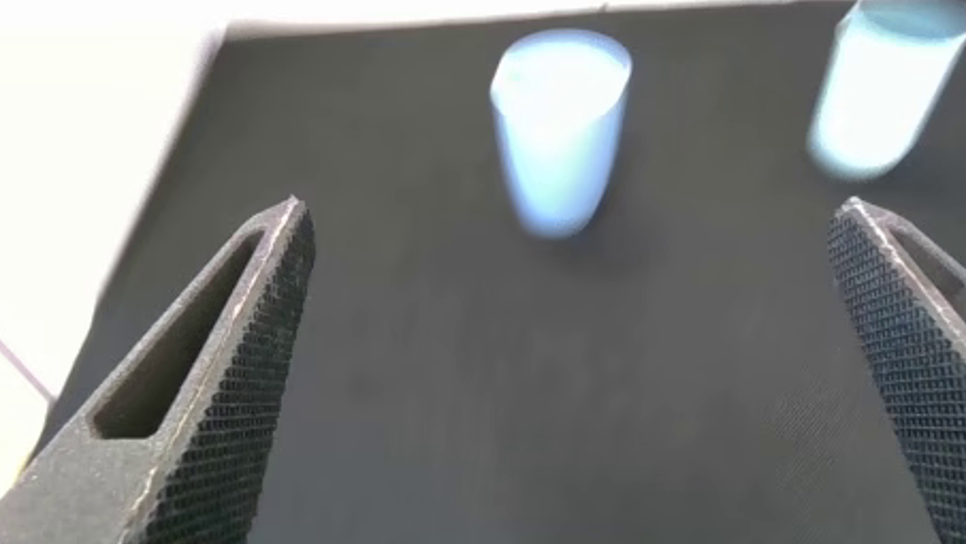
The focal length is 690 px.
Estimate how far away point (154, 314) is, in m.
0.446
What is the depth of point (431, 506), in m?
0.342
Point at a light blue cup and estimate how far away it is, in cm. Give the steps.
Pixel: (555, 131)
Edge pixels: (495, 121), (616, 143)
Apparent size = √((616 - 495)² + (143 - 121)²) = 123 px
True size ≈ 7.5 cm
Distance = focal length · true size / apparent size = 690 · 7.5 / 123 = 42.1 cm
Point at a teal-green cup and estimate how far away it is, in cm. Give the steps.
Pixel: (886, 80)
Edge pixels: (833, 54), (933, 106)
Apparent size = √((933 - 833)² + (106 - 54)²) = 113 px
True size ≈ 7.4 cm
Distance = focal length · true size / apparent size = 690 · 7.4 / 113 = 45.2 cm
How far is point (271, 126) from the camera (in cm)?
60.3
